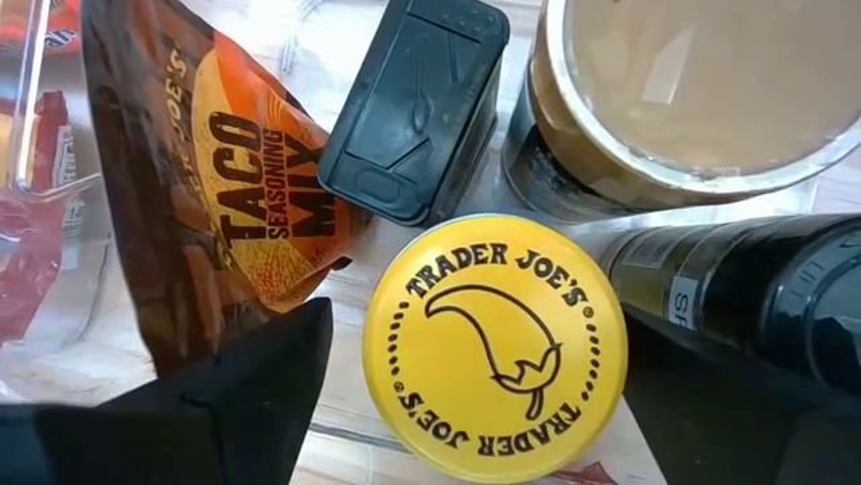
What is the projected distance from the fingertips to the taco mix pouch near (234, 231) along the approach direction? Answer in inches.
Roughly 0.4 inches ahead of the tips.

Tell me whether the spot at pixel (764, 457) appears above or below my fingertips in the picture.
The spot at pixel (764, 457) appears below the fingertips in the picture.

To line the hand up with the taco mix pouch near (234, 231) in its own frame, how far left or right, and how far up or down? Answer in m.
The gripper should go 0.060 metres to the left and 0.020 metres up.

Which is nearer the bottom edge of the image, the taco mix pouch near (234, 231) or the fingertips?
The fingertips are closer to the bottom edge than the taco mix pouch near (234, 231).

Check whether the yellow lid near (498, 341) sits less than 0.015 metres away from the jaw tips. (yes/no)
no

